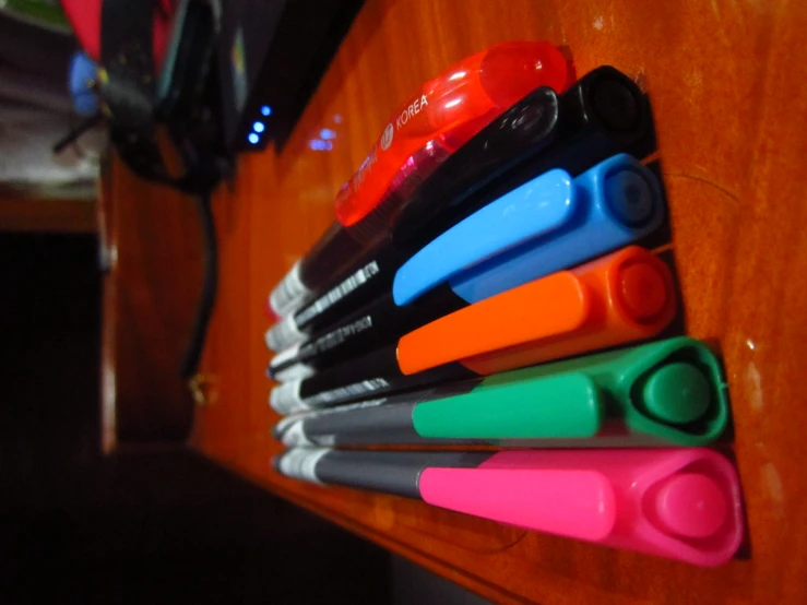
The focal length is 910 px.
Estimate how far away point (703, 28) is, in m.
0.137
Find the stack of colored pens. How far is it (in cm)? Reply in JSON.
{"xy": [507, 318], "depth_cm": 14.4}
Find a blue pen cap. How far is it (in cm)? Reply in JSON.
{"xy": [538, 230], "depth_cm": 13.9}
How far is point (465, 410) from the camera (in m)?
0.155
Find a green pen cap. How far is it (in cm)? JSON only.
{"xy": [593, 400], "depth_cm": 12.6}
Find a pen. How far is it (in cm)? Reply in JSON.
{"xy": [560, 490], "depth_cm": 13.7}
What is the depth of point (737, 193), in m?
0.130
